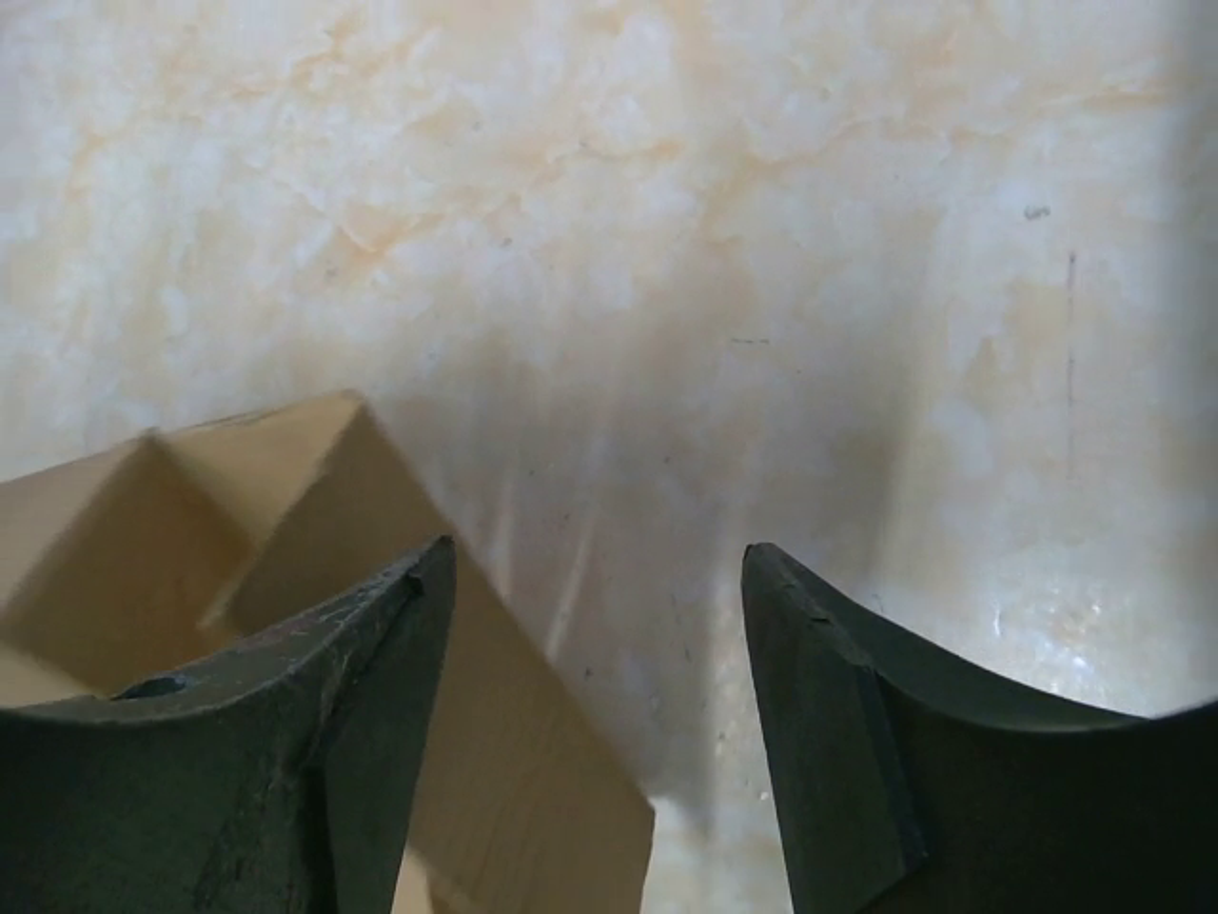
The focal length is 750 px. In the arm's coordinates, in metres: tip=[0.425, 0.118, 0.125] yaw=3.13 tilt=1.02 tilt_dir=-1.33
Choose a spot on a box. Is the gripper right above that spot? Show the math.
Box: at (210, 532)
Going straight down, the gripper lands at: (718, 555)
Gap right in the picture ≈ -0.103 m
Gap up in the picture ≈ 0.006 m
Picture right, in the arm's axes = (cos(yaw), sin(yaw)) = (cos(3.13), sin(3.13)) = (-1.000, 0.012)
Picture up, in the arm's axes = (-sin(yaw), cos(yaw)) = (-0.012, -1.000)
Move = gap right × picture right + gap up × picture up = -0.103 × (-1.000, 0.012) + 0.006 × (-0.012, -1.000) = (0.103, -0.007) m
New position = tip + move = (0.425, 0.118) + (0.103, -0.007) = (0.528, 0.111) m
Distance to move = √(0.103² + (-0.007)²) = 0.103 m
Lined up (within 0.02 m)? 0.103 ≥ 0.02, so no
